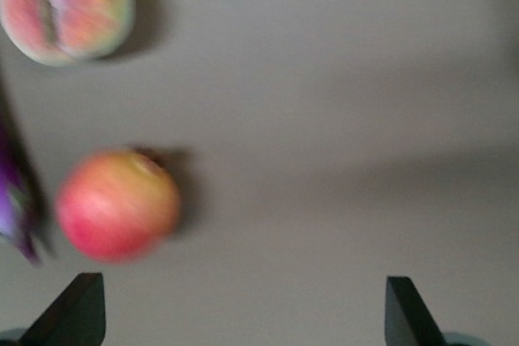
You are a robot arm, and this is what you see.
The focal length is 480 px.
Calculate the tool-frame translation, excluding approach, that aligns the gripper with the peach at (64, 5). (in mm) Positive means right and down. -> (-121, -109)
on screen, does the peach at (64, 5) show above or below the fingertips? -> above
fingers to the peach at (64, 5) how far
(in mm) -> 216
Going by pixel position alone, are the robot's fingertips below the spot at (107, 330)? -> no
